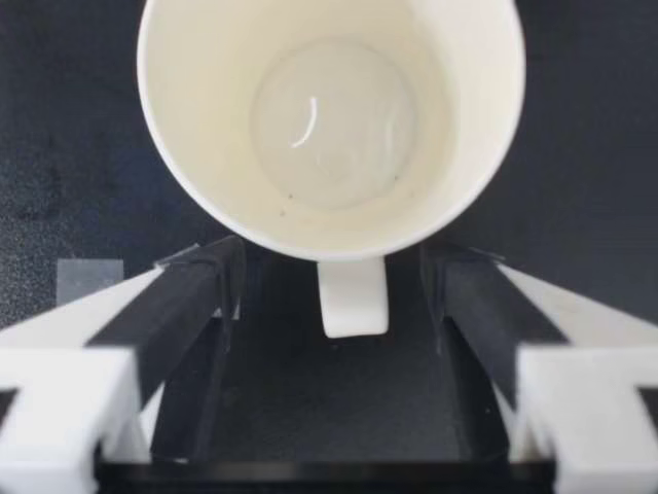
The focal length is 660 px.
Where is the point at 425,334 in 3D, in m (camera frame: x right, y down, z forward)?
(0.033, 0.026, 0.221)

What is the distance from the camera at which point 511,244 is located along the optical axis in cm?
21.9

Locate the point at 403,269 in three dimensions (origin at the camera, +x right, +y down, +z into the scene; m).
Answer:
(0.026, 0.004, 0.219)

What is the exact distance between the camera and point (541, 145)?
0.217m

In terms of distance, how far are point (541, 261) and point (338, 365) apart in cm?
7.6

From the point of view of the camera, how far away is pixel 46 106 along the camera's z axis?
0.713 feet

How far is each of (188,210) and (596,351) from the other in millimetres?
171

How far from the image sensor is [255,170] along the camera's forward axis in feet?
0.662

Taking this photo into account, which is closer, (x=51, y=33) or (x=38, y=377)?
(x=38, y=377)

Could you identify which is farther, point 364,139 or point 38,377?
point 364,139

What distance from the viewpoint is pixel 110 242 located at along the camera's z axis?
0.721 feet

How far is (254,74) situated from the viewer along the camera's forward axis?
0.636 feet

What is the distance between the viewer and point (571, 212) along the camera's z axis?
218 mm

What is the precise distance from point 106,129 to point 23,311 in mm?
68

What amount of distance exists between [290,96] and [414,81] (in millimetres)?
40

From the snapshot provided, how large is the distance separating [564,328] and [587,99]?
166 mm

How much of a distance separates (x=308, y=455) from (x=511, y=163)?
120mm

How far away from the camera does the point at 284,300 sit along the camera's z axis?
0.723ft

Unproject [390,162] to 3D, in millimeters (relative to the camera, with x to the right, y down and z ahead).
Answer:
(21, -31, 213)

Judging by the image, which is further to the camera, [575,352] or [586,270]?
[586,270]

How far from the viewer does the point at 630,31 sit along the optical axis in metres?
0.215
